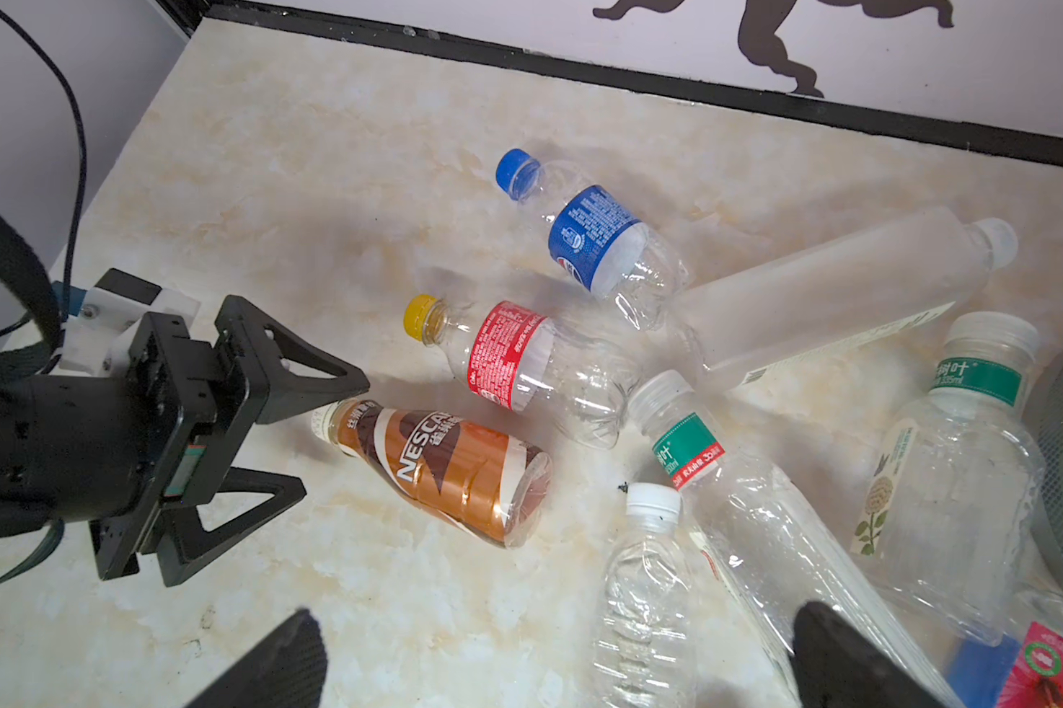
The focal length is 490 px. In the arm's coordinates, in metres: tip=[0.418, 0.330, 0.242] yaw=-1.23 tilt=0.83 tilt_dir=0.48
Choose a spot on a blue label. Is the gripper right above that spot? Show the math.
Blue label: pixel (593, 219)
Going straight down, the gripper lands at: (604, 574)
Gap right in the image ≈ 0.003 m
Gap up in the image ≈ 0.197 m
Image right, in the arm's axes = (cos(yaw), sin(yaw)) = (cos(-1.23), sin(-1.23)) = (0.334, -0.942)
Image up, in the arm's axes = (-sin(yaw), cos(yaw)) = (0.942, 0.334)
Move = gap right × image right + gap up × image up = 0.003 × (0.334, -0.942) + 0.197 × (0.942, 0.334) = (0.187, 0.063) m
Target = tip + move = (0.418, 0.330) + (0.187, 0.063) = (0.605, 0.393) m
Length of the move = √(0.187² + 0.063²) = 0.197 m
Lined up (within 0.02 m)? 0.197 ≥ 0.02, so no
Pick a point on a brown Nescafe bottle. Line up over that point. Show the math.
Brown Nescafe bottle: pixel (468, 471)
Going straight down, the gripper lands at: (604, 574)
Gap right in the image ≈ -0.071 m
Gap up in the image ≈ 0.052 m
Image right, in the arm's axes = (cos(yaw), sin(yaw)) = (cos(-1.23), sin(-1.23)) = (0.334, -0.942)
Image up, in the arm's axes = (-sin(yaw), cos(yaw)) = (0.942, 0.334)
Move = gap right × image right + gap up × image up = -0.071 × (0.334, -0.942) + 0.052 × (0.942, 0.334) = (0.025, 0.084) m
Target = tip + move = (0.418, 0.330) + (0.025, 0.084) = (0.443, 0.414) m
Length of the move = √(0.025² + 0.084²) = 0.088 m
Lined up already (within 0.02 m)? 0.088 ≥ 0.02, so no
